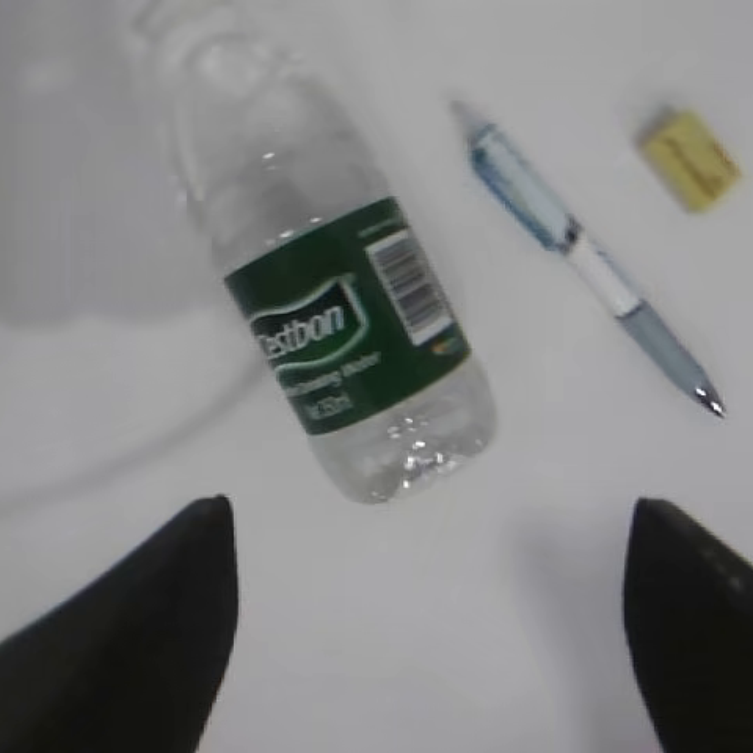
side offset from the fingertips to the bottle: 1.1 inches to the left
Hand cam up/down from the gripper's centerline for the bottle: up
